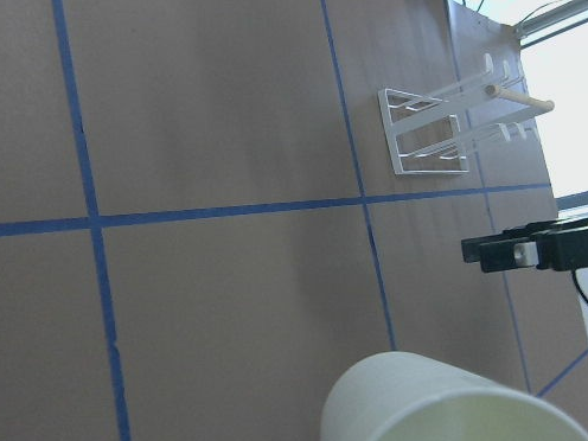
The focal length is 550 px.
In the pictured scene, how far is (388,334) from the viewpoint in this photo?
0.73 meters

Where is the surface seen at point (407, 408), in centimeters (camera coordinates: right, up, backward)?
(3.9, -6.5, -19.3)

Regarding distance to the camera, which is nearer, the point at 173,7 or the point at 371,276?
the point at 173,7

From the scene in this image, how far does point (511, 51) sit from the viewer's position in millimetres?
1336

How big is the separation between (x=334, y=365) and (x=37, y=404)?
339 millimetres

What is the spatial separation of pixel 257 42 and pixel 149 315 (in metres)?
0.36

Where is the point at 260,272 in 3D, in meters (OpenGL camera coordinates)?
(-0.036, -0.055, -0.587)

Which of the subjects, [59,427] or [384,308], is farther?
[384,308]

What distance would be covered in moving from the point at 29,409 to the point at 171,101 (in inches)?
11.92

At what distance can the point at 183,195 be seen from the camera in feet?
1.75

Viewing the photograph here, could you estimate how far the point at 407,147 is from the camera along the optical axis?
2.850 ft

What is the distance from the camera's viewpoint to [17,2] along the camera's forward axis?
1.477 feet

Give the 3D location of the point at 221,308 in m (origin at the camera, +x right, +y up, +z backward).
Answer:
(-0.071, -0.086, -0.539)

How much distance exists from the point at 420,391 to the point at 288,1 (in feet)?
2.06

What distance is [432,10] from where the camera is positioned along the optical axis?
1.05 m

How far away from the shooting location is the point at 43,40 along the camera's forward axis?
0.46 metres

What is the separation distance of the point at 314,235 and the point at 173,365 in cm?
24.5

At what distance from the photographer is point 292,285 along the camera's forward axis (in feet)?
2.03

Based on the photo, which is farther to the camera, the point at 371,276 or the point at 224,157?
the point at 371,276

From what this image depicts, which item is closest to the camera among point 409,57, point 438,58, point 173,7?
point 173,7

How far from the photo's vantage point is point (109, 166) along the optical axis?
482 mm

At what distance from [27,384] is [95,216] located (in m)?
0.14

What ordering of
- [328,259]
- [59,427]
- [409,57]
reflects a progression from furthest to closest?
1. [409,57]
2. [328,259]
3. [59,427]
